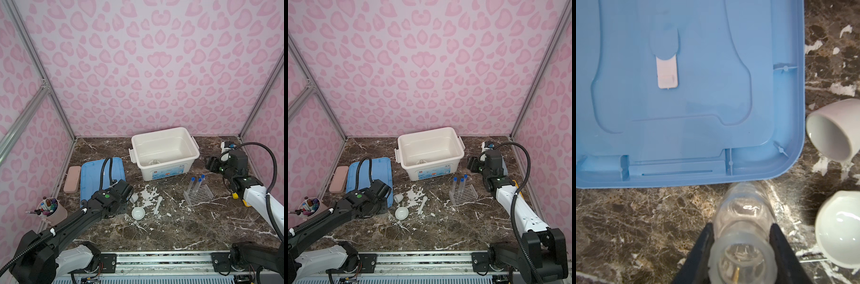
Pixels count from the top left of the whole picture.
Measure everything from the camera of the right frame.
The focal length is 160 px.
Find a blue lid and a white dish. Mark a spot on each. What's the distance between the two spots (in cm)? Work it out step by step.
Blue lid: pixel (692, 74), depth ≈ 15.2 cm
White dish: pixel (853, 228), depth ≈ 14.5 cm
Difference across the image ≈ 20.1 cm
Depth difference = 15.2 - 14.5 = 0.7 cm
Straight-line distance = sqrt(difference across the image^2 + depth difference^2) = sqrt(20.1^2 + 0.7^2) = 20.1 cm
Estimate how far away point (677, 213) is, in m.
0.17
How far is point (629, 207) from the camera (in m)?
0.17
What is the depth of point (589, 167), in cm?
16.0
